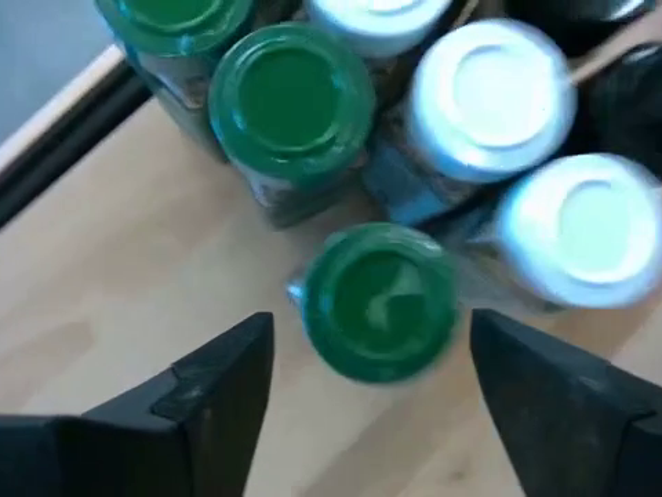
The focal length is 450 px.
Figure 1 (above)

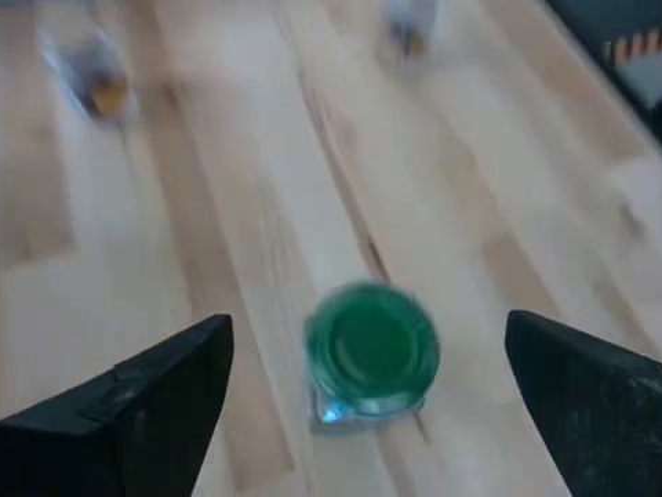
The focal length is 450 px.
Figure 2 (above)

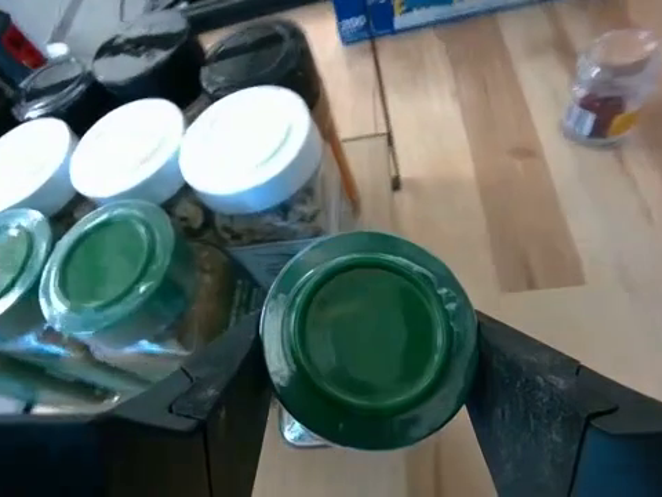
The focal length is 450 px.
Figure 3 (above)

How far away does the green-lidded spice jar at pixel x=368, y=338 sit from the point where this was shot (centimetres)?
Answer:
8.5
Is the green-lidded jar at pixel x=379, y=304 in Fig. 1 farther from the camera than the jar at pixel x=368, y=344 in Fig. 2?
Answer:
No.
